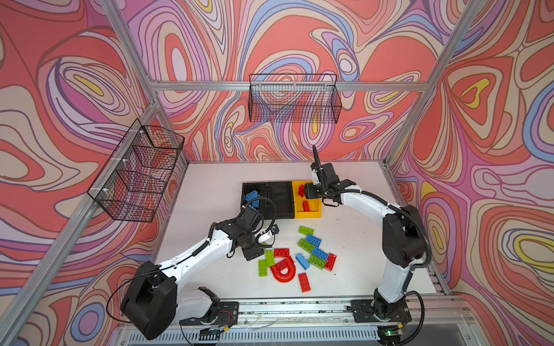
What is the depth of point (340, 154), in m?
1.257
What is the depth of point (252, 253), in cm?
74.3
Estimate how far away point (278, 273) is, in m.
0.826
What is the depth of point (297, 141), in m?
1.197
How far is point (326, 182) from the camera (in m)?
0.744
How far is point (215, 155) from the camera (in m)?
1.246
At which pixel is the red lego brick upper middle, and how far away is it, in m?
(305, 206), 1.016 m
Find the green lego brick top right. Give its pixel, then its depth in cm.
(309, 231), 94.8 cm
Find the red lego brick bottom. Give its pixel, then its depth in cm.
(305, 287), 79.3 cm
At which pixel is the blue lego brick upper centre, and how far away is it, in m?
(316, 241), 0.908 m
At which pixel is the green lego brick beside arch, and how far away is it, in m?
(270, 254), 0.868 m
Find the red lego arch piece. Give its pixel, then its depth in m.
(288, 262), 0.848 m
